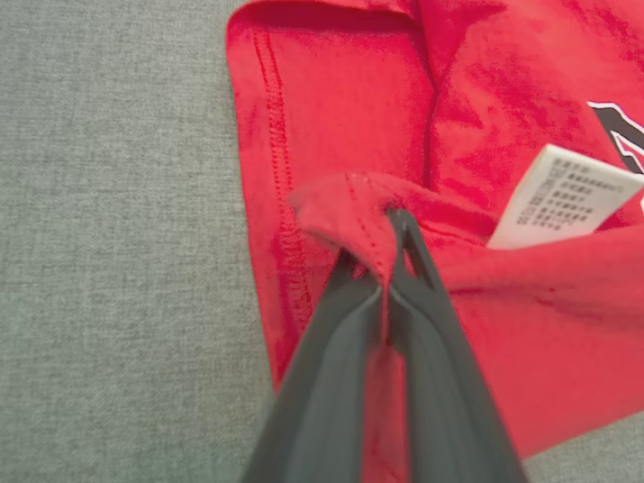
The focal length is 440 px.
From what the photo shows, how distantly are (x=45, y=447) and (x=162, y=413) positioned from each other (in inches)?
1.16

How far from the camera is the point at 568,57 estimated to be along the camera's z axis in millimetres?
188

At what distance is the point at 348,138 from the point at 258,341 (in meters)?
0.080

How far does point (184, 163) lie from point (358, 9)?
0.100 metres

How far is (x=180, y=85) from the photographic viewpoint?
0.162 m

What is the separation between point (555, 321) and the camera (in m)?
0.146

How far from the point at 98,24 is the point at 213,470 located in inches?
6.23

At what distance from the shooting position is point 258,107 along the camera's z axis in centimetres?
16.3

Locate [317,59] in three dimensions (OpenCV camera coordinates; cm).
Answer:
(-0.2, -7.6, 17.7)

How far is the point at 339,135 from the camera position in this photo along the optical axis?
167 millimetres

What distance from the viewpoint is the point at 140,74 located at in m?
0.162

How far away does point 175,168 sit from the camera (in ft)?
0.499

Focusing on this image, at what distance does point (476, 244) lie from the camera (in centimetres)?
14.3

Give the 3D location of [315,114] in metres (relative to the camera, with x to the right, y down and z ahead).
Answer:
(-0.002, -0.049, 0.168)

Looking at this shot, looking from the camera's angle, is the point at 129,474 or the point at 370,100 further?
the point at 370,100

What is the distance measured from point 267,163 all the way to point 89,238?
0.059 metres

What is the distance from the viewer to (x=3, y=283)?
0.442 feet

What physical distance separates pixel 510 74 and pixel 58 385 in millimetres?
184

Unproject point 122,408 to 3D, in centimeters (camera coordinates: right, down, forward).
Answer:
(-5.4, 4.6, 13.1)

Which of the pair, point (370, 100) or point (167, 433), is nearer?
point (167, 433)
